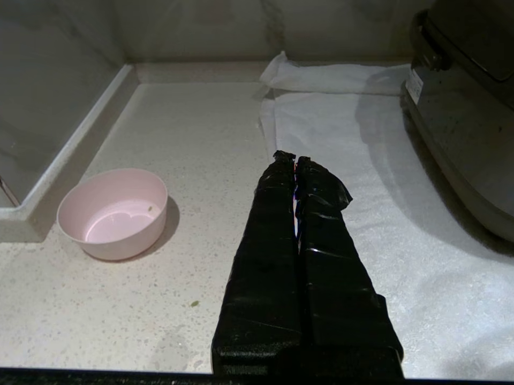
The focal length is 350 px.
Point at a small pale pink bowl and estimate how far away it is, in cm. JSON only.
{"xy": [113, 209], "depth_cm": 42.5}
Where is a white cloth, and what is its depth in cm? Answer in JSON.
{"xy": [494, 301], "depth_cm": 32.9}
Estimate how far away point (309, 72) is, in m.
0.610
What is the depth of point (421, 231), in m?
0.392
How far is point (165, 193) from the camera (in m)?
0.391
